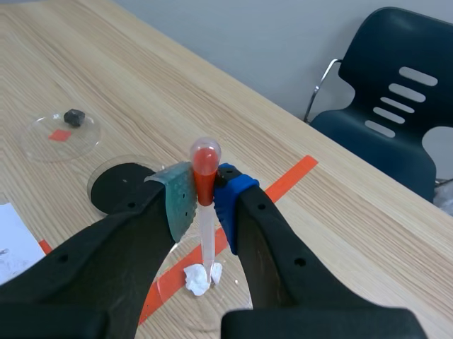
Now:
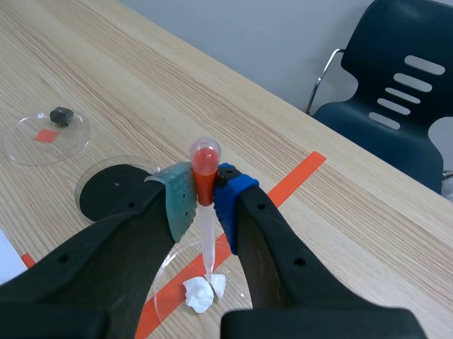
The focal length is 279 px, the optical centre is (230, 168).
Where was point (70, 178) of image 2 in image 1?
[82, 174]
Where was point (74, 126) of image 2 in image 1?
[85, 127]
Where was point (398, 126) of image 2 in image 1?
[393, 135]
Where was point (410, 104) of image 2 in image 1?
[404, 114]
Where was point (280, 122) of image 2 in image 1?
[277, 128]
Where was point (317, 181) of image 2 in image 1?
[309, 183]
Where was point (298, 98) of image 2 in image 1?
[296, 105]
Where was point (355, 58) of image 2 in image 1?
[352, 69]
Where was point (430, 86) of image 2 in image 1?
[424, 97]
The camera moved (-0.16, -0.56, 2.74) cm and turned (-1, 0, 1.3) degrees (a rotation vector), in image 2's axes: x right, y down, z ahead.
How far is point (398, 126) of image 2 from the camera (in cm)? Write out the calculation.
In image 1: (393, 135)
Lens distortion: small
Without the rotation = (393, 135) rotated by (1, 0, -1.3) degrees = (393, 126)
Parallax in x = 393 - 398 = -5 px, too small to triangulate
Depth: about 92.2 cm
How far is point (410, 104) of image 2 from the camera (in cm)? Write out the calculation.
In image 1: (404, 114)
Lens distortion: small
Without the rotation = (404, 114) rotated by (1, 0, -1.3) degrees = (403, 105)
Parallax in x = 403 - 410 = -7 px, too small to triangulate
Depth: about 86.3 cm
